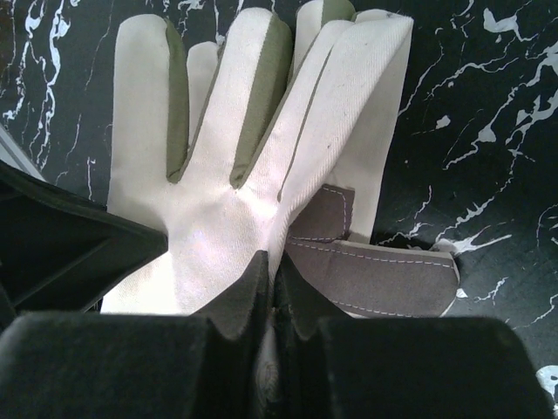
camera-to-spot at pixel [493, 114] distance ... 16.2 cm
camera-to-spot at pixel [439, 93] distance ... 17.1 cm
camera-to-spot at pixel [145, 279] distance ... 19.6 cm
camera-to-spot at pixel [343, 128] distance ... 13.0 cm
